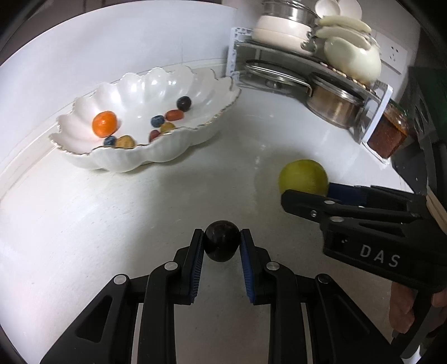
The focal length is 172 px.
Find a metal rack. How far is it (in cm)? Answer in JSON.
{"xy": [312, 55], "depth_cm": 28.3}
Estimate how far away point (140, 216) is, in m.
0.159
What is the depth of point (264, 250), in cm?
9.6
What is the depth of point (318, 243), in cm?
15.5
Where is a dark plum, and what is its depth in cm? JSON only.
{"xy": [222, 242], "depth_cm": 10.9}
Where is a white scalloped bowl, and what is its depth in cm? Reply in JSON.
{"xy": [173, 152], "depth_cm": 16.5}
